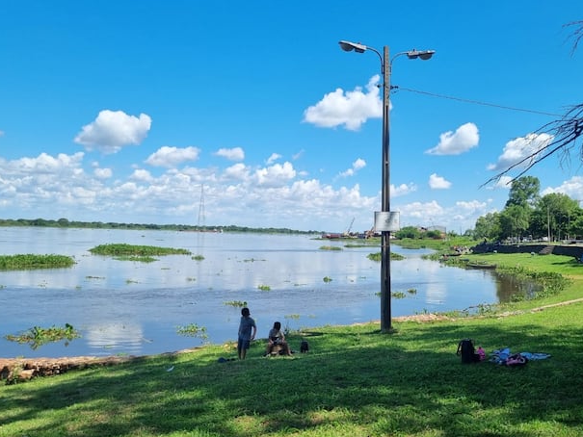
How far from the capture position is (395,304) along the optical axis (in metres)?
30.7

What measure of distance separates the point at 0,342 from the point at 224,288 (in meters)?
20.5

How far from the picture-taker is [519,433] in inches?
196

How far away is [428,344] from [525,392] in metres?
5.17

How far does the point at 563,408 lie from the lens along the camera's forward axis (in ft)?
18.3

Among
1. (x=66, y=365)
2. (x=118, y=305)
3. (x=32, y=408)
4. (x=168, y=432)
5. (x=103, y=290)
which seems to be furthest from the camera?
(x=103, y=290)

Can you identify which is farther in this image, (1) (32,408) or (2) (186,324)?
(2) (186,324)

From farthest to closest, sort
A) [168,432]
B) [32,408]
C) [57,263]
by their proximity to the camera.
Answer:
[57,263], [32,408], [168,432]

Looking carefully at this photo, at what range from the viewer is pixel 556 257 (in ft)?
192

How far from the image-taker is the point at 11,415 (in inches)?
321

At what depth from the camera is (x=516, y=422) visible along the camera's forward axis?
530 centimetres

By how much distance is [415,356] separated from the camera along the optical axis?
31.7 feet

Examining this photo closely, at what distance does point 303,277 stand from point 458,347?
130ft

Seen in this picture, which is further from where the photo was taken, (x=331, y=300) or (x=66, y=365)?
(x=331, y=300)

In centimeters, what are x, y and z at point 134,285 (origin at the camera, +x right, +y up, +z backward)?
(-1271, -547, -3964)

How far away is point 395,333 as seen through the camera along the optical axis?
1453 centimetres

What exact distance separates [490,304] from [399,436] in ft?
80.9

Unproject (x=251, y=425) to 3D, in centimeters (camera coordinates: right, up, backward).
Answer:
(-51, -262, -604)

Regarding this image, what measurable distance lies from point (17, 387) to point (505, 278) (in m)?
45.7

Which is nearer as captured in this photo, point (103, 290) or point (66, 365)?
point (66, 365)

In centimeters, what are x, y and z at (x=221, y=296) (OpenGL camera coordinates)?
(-494, -557, -3417)

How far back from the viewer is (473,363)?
8.05m

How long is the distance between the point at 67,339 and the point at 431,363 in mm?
17001
